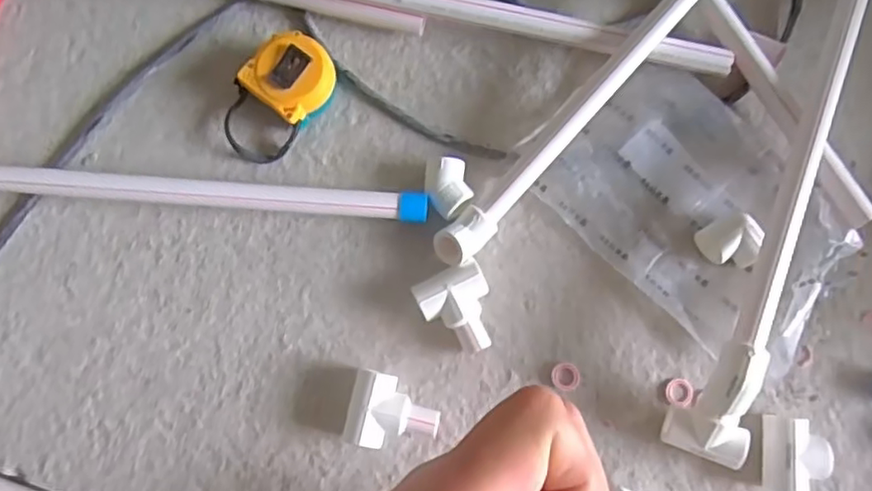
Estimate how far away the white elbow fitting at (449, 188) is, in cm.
49.3
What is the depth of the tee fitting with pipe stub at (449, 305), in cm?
47.8
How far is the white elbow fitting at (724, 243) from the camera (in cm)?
48.0
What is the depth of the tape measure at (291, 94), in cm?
50.2
